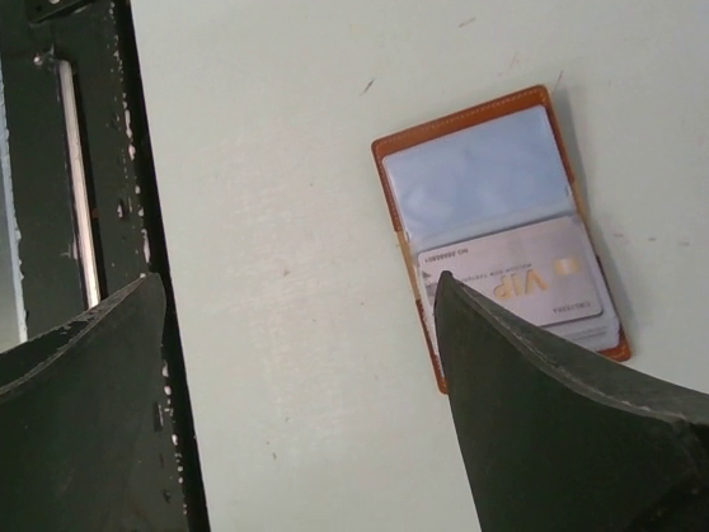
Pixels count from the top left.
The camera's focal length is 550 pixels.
**If I pad the canvas so the white VIP card seen at (525, 266) ends up centred, which side needs no padding, right or left?**
left

**Moving the white VIP card seen at (525, 266) which way, right or left, would make it less off-centre in the picture?**
left

**Which side should I shove the card holder seen at (487, 213) from, right or left, so it slides out of the frame across the closer side edge?**
left

